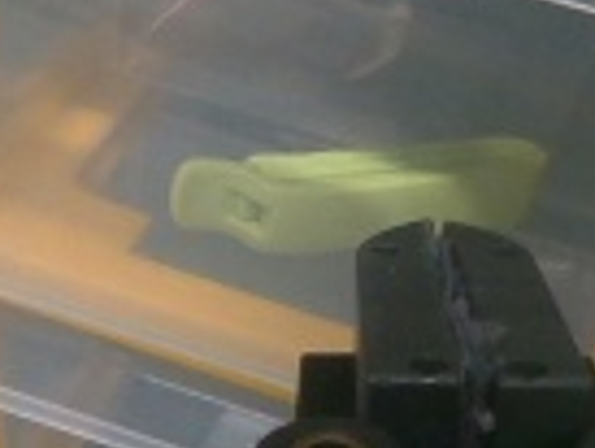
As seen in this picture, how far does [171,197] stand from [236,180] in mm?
24

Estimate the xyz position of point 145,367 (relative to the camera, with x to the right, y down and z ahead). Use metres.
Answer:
(-0.023, 0.022, 0.148)

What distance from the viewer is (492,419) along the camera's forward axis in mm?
78

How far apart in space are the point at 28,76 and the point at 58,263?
30 mm

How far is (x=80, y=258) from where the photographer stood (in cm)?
14.4

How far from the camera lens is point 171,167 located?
0.129 metres

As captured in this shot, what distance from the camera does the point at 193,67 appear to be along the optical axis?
123 mm

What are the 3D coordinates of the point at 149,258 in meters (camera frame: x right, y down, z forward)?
(-0.022, 0.005, 0.142)

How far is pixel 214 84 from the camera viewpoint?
12.3 cm

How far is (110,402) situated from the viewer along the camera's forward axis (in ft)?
0.497

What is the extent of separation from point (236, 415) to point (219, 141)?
0.049 m

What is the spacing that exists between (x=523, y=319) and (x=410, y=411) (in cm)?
1.5

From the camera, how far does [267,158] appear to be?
0.108 metres

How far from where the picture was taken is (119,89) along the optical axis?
0.419 feet

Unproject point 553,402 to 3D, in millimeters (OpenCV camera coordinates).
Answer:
(22, 15, 78)

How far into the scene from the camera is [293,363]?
0.124 meters
